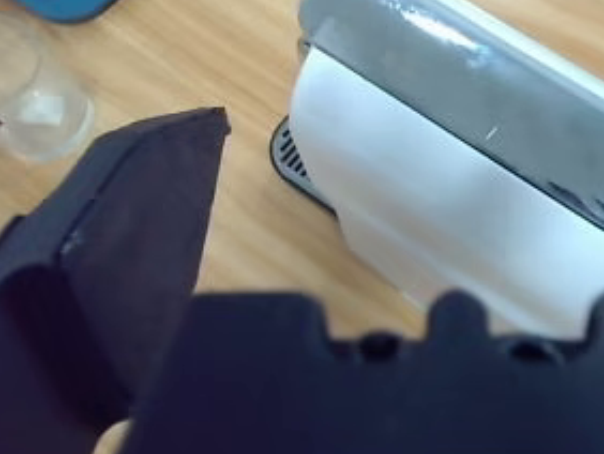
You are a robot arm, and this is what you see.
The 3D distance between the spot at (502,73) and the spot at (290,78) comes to eleven inches.
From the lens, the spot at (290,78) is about twenty inches away.
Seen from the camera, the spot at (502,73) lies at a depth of ten inches.
